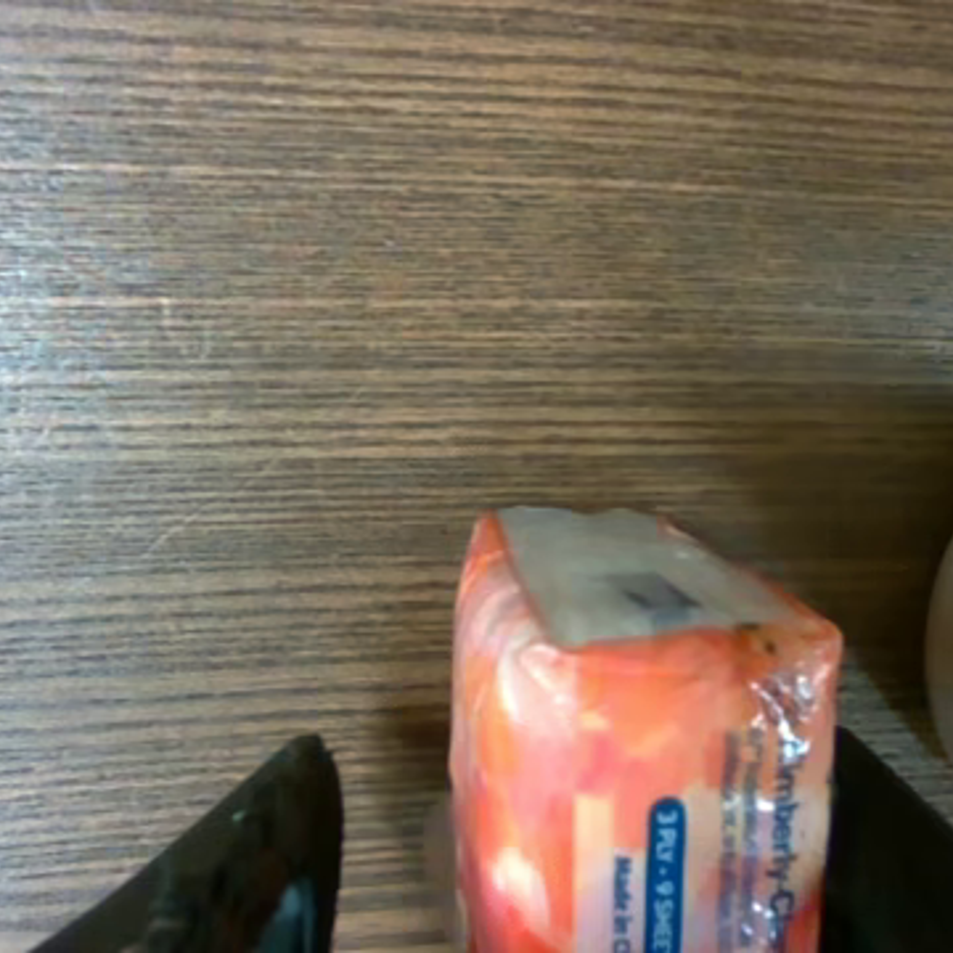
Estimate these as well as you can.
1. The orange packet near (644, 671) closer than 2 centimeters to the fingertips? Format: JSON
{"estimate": false}
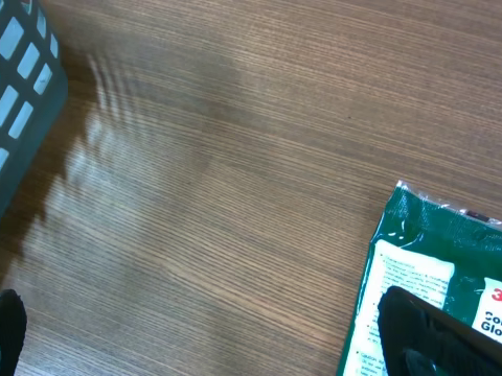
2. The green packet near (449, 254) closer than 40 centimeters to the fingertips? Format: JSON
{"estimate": true}
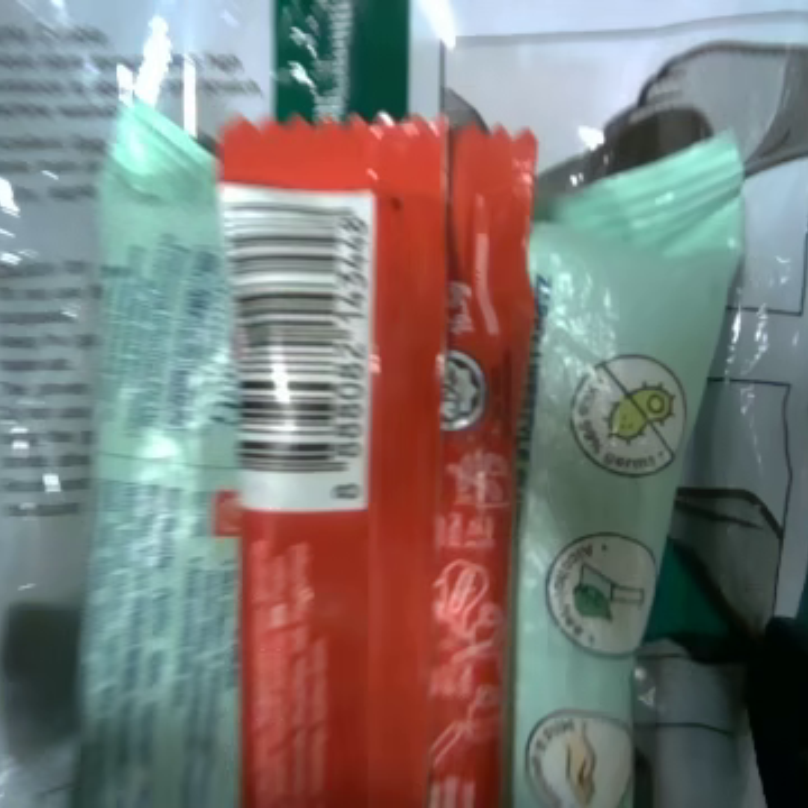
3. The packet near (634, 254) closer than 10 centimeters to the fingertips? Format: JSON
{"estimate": true}
